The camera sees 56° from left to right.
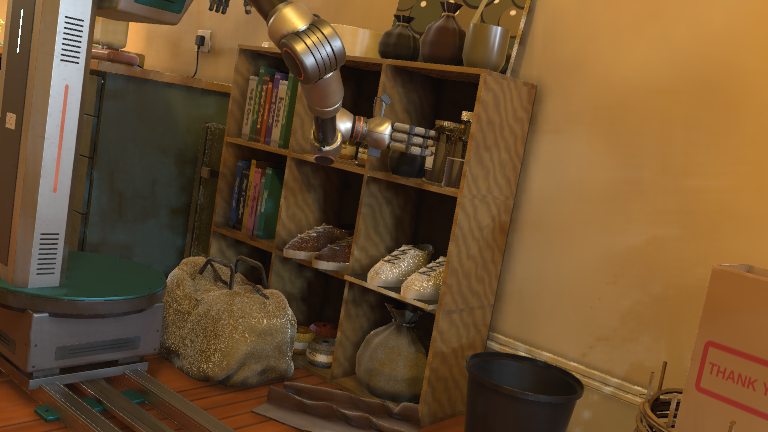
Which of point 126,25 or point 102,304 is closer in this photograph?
point 102,304

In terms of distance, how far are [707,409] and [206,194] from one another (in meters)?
1.652

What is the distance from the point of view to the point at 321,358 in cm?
204.6

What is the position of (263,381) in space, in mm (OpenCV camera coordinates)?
(-315, 433, 1905)

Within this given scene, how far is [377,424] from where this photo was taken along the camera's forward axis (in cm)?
171.7

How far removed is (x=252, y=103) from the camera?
90.16 inches

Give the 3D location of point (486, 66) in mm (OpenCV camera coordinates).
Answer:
(243, -354, 1726)

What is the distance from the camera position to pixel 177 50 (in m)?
2.951

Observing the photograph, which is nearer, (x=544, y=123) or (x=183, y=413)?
(x=183, y=413)

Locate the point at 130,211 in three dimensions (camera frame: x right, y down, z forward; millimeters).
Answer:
(-836, -15, 2401)

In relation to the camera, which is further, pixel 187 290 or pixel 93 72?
pixel 93 72

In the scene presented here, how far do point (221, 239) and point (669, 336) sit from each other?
1.390 metres

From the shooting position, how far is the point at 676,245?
1661 mm

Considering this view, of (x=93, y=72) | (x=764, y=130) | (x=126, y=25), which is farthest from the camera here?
(x=126, y=25)

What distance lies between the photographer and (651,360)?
1694 mm

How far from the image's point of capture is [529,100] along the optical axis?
1852 mm

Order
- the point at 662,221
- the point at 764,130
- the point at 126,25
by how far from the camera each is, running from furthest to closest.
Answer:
the point at 126,25 > the point at 662,221 > the point at 764,130

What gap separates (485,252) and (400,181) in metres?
0.281

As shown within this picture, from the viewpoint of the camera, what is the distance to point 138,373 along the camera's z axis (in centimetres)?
173.7

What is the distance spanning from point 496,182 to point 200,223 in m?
1.083

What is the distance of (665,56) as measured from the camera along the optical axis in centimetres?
168.2

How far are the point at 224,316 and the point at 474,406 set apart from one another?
2.219ft

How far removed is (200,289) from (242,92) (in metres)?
0.690
